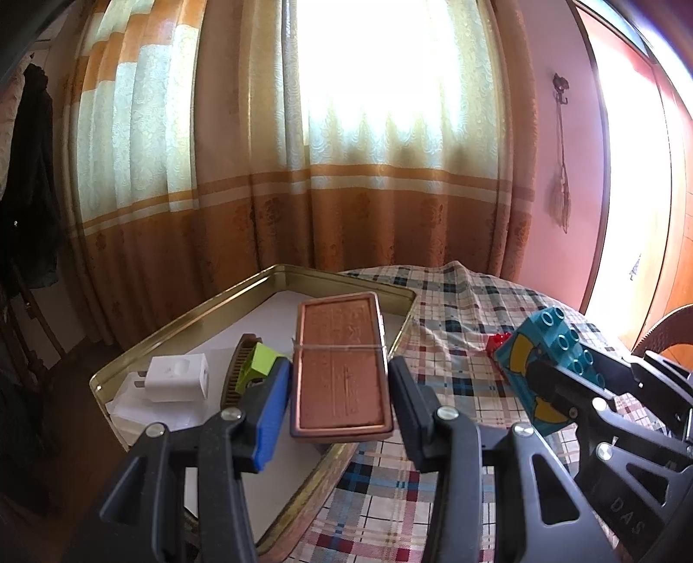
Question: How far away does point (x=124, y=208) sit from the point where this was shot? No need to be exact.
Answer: 73 cm

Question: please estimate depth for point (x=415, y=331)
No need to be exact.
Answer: 31 cm

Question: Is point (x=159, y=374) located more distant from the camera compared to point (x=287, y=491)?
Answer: yes

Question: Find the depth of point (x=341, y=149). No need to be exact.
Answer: 63 cm

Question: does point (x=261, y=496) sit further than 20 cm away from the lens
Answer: no

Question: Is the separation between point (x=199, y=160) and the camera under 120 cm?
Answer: yes

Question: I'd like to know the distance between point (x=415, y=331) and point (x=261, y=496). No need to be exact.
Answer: 24 cm

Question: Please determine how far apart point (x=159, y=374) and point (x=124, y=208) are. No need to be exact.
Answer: 99 cm

